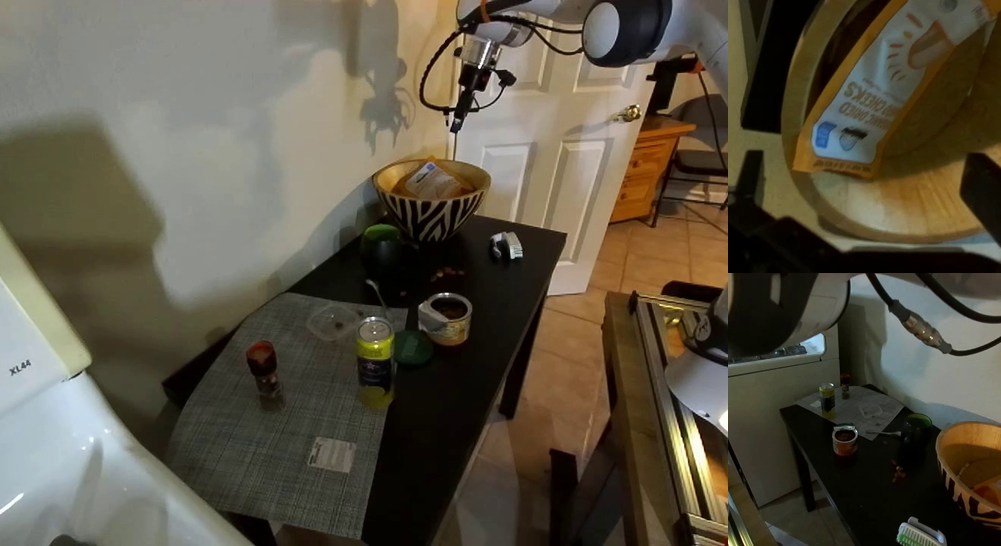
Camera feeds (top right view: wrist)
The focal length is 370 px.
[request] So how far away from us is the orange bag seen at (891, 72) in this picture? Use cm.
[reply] 28.8 cm.
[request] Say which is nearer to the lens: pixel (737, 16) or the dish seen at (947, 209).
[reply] The dish seen at (947, 209).
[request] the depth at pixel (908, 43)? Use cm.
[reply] 27.3 cm.
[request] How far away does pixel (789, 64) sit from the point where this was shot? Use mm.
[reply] 375 mm.
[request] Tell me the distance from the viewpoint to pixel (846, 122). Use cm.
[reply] 28.5 cm.
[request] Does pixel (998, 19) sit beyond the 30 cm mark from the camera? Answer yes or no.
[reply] Yes.
